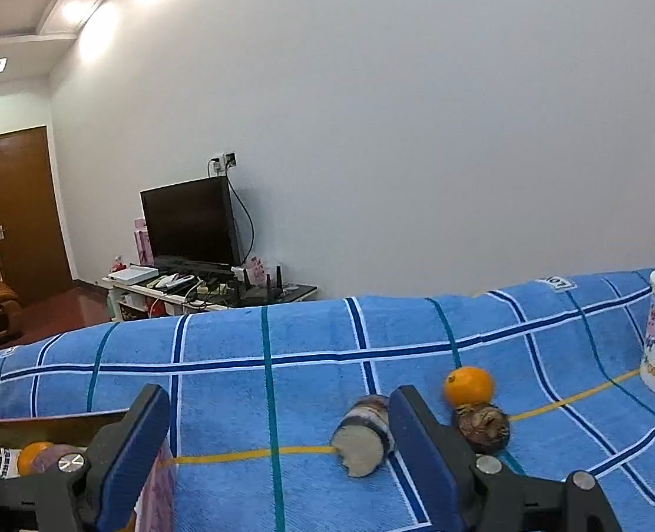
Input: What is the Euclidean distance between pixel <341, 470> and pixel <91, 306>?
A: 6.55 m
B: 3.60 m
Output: B: 3.60 m
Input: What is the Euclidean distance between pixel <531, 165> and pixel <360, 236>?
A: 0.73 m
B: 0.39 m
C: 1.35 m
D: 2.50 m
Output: A: 0.73 m
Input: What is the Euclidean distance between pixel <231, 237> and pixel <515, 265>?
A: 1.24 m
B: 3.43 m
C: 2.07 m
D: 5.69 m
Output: A: 1.24 m
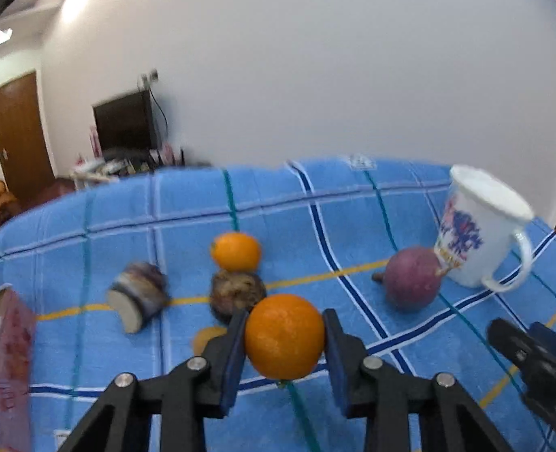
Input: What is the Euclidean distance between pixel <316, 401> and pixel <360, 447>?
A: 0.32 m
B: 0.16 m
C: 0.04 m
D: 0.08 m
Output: C: 0.04 m
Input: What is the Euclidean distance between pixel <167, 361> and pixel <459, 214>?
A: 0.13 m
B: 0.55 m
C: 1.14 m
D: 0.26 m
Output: D: 0.26 m
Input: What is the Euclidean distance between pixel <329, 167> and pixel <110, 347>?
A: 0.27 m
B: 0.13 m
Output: A: 0.27 m
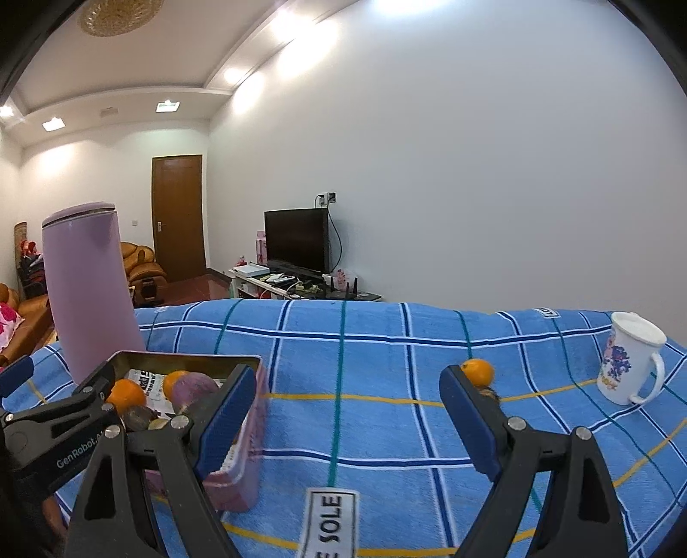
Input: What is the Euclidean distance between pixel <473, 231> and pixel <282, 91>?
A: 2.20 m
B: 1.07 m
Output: A: 2.20 m
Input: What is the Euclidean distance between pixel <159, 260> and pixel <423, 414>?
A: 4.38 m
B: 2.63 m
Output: A: 4.38 m
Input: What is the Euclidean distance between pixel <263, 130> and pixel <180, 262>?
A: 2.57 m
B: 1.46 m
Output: A: 2.57 m
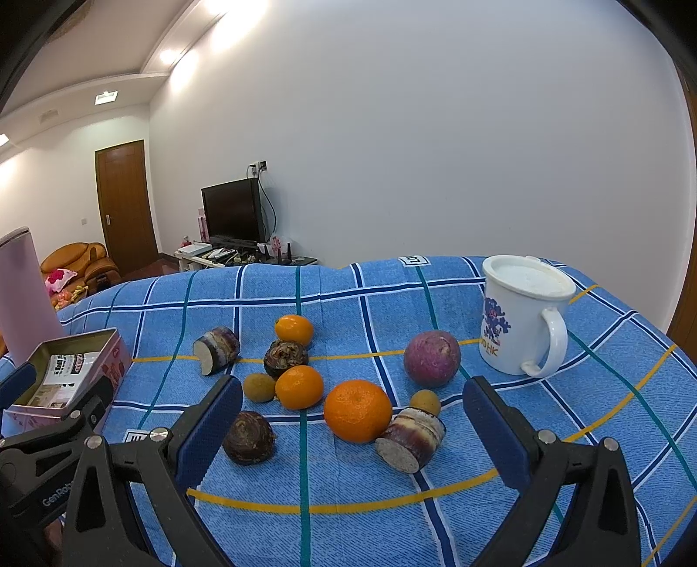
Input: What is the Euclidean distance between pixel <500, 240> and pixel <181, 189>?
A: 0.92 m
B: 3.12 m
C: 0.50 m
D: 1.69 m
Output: B: 3.12 m
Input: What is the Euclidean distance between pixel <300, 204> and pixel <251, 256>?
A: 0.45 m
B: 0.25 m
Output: A: 0.45 m
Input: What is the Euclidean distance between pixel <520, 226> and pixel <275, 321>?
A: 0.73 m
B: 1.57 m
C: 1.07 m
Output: C: 1.07 m
